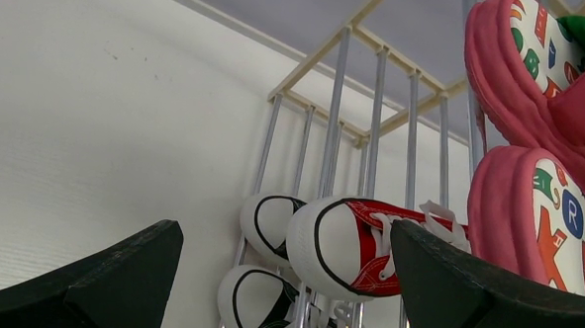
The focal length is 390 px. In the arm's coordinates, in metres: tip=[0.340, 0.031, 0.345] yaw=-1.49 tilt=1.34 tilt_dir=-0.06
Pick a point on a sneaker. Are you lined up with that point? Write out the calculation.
Sneaker: at (338, 239)
Spot straight below the gripper: (129, 306)
Offset right in the image ~ 0.106 m
Offset up in the image ~ 0.036 m
Image right, in the arm's axes = (cos(yaw), sin(yaw)) = (cos(-1.49), sin(-1.49)) = (0.081, -0.997)
Image up, in the arm's axes = (-sin(yaw), cos(yaw)) = (0.997, 0.081)
Move = offset right * image right + offset up * image up = 0.106 * (0.081, -0.997) + 0.036 * (0.997, 0.081) = (0.044, -0.103) m
New position = tip + move = (0.340, 0.031) + (0.044, -0.103) = (0.384, -0.072) m
Distance to move = sqrt(0.044**2 + (-0.103)**2) = 0.112 m
Lined up (within 0.02 m)? 0.112 >= 0.02, so no
